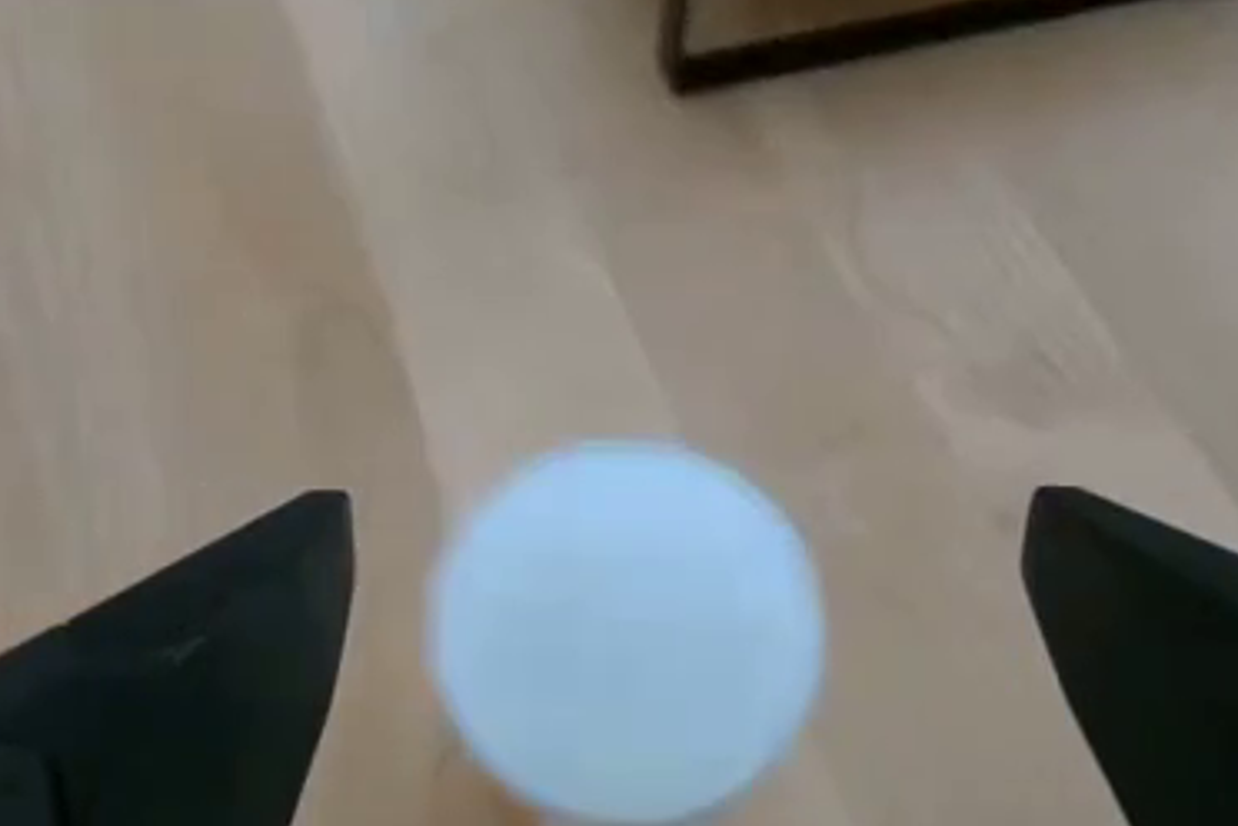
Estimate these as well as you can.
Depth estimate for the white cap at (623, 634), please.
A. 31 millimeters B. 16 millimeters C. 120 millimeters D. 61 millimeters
C
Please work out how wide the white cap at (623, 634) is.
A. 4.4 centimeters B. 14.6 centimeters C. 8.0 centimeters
A
